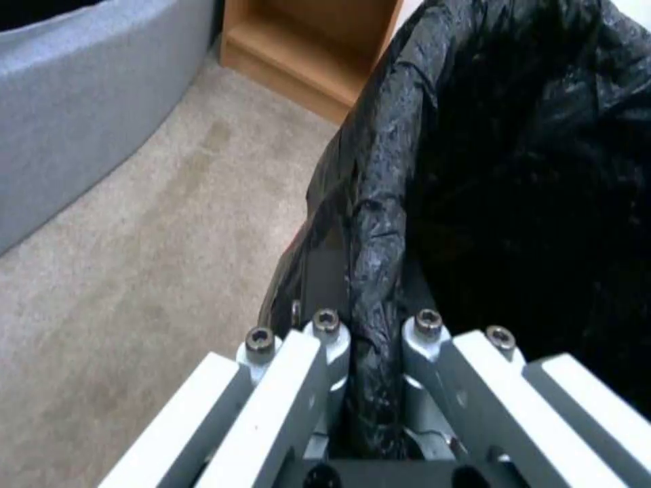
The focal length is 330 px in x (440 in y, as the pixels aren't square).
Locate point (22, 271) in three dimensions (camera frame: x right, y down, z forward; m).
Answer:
(-0.383, 0.026, 0.416)

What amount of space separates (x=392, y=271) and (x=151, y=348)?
1.358 ft

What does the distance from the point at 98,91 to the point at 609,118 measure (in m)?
0.568

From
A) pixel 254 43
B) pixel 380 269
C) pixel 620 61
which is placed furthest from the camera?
pixel 254 43

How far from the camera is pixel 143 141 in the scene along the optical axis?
0.608 meters

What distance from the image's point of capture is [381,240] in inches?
3.95

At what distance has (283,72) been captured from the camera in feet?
2.795

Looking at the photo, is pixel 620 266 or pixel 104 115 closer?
pixel 620 266

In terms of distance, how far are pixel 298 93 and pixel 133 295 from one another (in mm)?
581

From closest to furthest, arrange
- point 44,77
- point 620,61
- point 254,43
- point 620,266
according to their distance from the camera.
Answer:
point 620,61 → point 620,266 → point 44,77 → point 254,43

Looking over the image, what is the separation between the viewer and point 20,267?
41.8cm

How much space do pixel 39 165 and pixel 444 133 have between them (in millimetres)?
493

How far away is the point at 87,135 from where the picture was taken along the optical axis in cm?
47.4

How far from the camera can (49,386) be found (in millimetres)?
362

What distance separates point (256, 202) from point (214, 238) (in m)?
0.109

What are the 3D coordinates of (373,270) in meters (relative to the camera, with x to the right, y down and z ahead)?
(0.014, 0.006, 0.098)

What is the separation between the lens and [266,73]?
861 millimetres

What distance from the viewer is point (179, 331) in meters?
0.446

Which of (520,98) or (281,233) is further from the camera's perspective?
(281,233)

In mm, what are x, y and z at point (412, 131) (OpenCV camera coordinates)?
(30, -29, 112)

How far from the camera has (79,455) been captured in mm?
339
